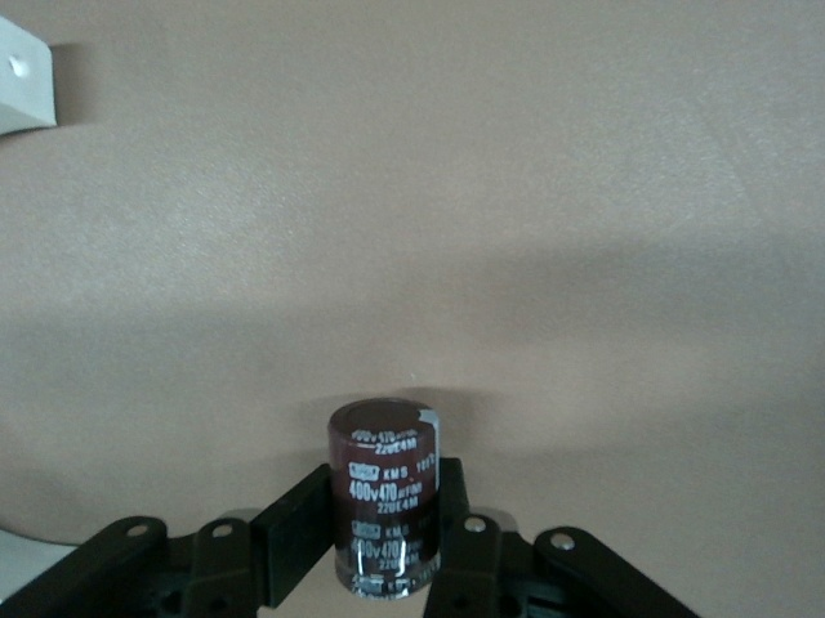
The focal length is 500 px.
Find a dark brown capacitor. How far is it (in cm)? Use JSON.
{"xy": [382, 438], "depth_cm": 12.0}
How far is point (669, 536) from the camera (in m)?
0.166
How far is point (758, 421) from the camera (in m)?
0.160
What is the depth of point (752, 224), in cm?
15.3
